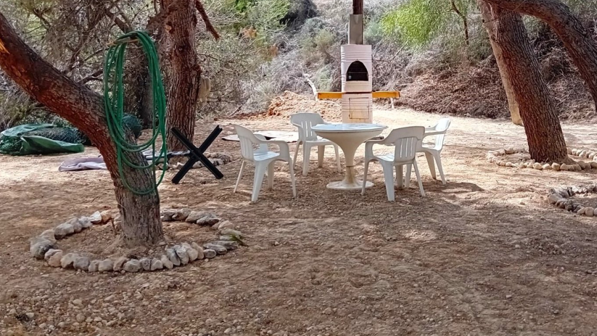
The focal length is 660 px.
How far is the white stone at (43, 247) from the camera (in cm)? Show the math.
Endpoints: (30, 244), (55, 244)
Actual size ~ 14.2 cm
Apparent size = 55 - 30 = 25 px
Distance from the camera = focal length * actual size / apparent size = 660 * 14.2 / 25 = 374.9 cm
